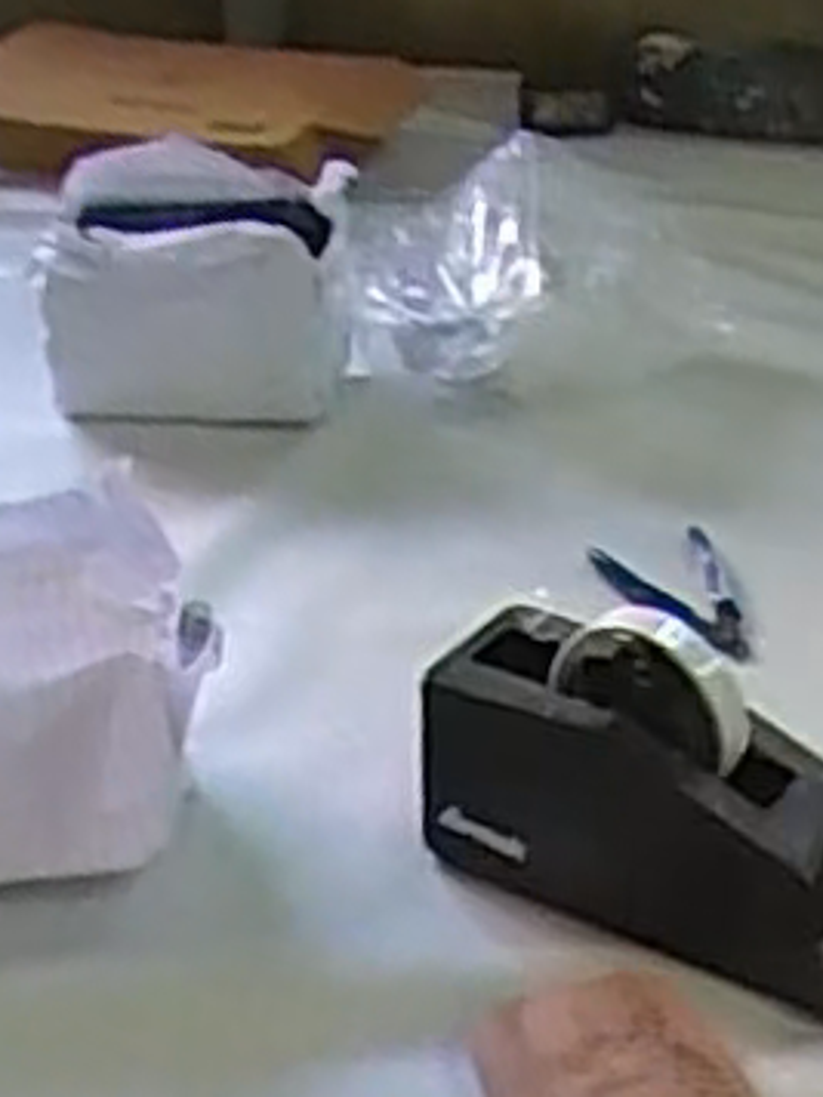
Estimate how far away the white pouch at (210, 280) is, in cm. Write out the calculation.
Edge pixels: (28, 272), (347, 272)
True span ≈ 20.5 cm
Span in the image = 347 - 28 = 319 px
Focal length ≈ 1880 px
Depth = focal length · true span / span in the image = 1880 · 20.5 / 319 = 120.8 cm
